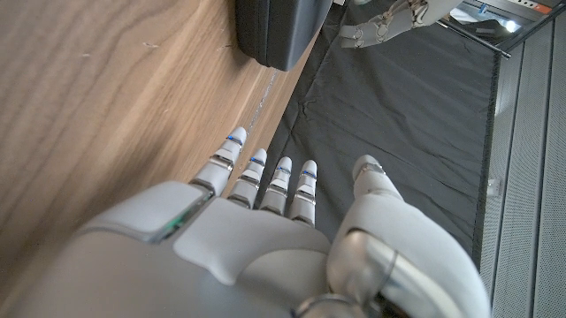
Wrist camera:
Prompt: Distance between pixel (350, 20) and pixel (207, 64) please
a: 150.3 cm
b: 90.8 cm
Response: b

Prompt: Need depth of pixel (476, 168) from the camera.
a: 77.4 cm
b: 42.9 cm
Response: a

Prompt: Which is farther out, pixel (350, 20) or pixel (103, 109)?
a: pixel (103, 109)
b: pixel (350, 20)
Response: b

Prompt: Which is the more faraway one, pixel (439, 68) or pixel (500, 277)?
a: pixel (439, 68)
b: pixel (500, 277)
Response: b

